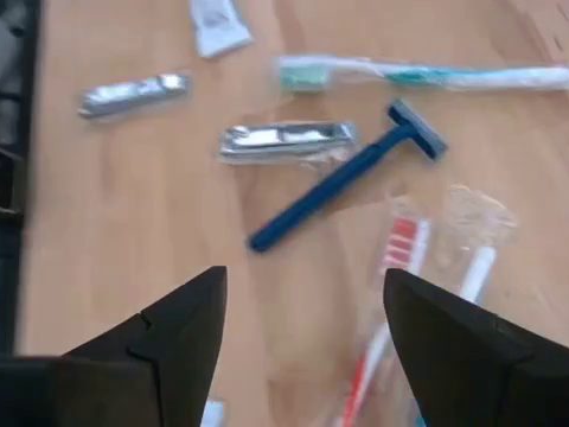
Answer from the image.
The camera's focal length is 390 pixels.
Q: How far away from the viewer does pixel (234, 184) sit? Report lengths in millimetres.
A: 229 mm.
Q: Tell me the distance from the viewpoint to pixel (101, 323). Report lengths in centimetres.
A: 21.6 cm.
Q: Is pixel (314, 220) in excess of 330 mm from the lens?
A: No.
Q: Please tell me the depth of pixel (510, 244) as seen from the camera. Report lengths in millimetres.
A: 186 mm.
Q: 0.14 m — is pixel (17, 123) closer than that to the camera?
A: No.
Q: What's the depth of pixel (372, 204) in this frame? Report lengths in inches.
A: 8.2 in.
